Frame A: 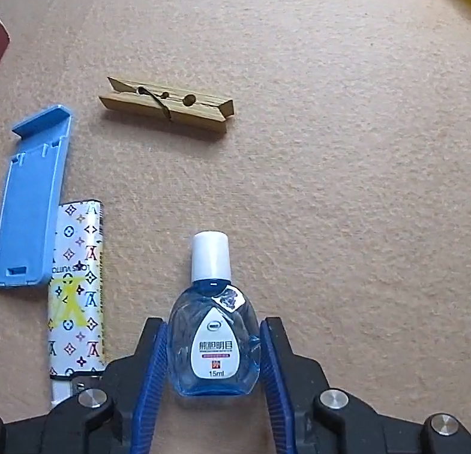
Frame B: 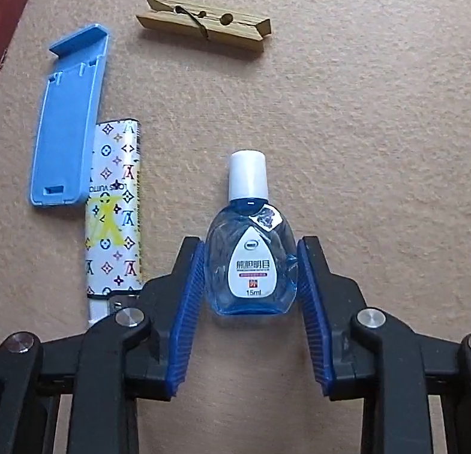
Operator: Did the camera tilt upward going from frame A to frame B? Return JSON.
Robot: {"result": "no"}
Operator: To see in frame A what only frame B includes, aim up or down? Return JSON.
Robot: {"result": "down"}
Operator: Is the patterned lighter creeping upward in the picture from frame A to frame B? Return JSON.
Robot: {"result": "yes"}
